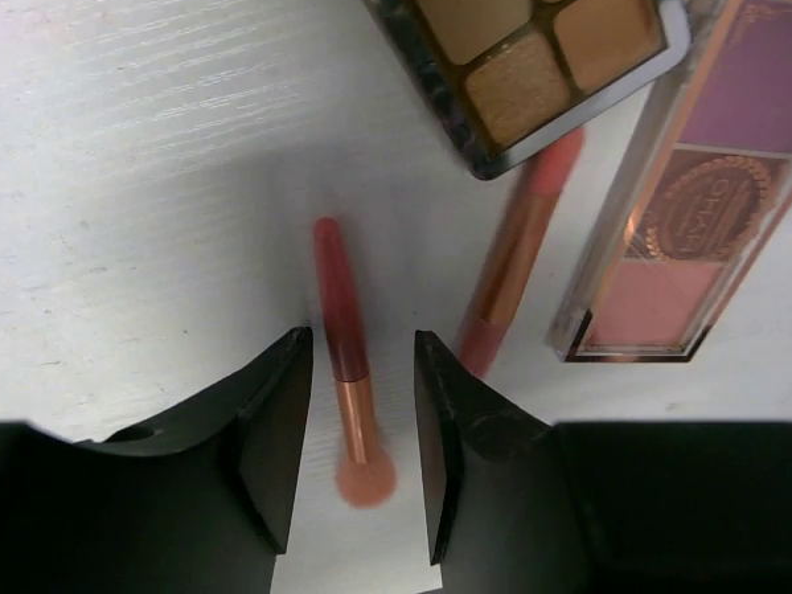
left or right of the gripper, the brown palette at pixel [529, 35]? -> right
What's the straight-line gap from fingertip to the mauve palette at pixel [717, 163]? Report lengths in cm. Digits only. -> 10.4
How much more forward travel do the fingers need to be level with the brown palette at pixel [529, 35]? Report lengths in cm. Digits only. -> 2.4
